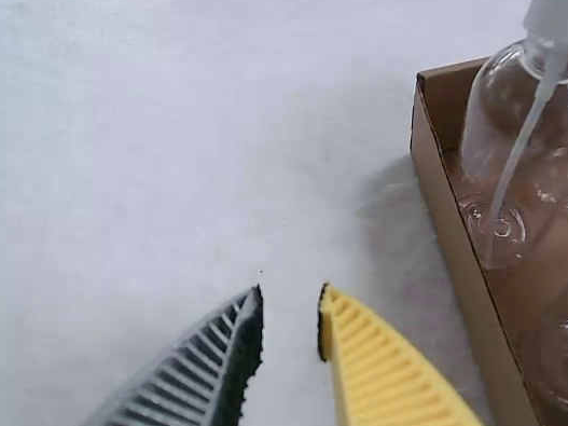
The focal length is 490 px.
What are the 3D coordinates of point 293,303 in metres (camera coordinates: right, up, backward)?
(0.005, -0.046, -0.247)

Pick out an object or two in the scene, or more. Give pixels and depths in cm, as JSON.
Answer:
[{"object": "box", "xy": [442, 198], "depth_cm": 22.3}]

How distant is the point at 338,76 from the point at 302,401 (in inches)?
8.02

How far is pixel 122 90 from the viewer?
0.339 m

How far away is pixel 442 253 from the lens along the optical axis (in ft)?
0.818

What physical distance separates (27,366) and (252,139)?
0.172m

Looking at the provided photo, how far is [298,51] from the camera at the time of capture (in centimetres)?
33.9

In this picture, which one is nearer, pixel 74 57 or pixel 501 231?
pixel 501 231

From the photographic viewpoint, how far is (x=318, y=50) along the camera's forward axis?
0.337m

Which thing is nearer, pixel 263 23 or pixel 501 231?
pixel 501 231

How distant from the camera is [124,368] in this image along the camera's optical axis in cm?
23.9

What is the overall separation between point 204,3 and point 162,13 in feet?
0.108

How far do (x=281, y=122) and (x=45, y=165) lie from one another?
5.92 inches

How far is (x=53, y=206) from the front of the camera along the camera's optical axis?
29.4cm

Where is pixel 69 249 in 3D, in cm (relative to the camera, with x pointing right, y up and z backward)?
(-12.0, -2.1, -27.7)

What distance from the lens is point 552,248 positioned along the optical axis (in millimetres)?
251

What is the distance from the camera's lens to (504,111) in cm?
17.3
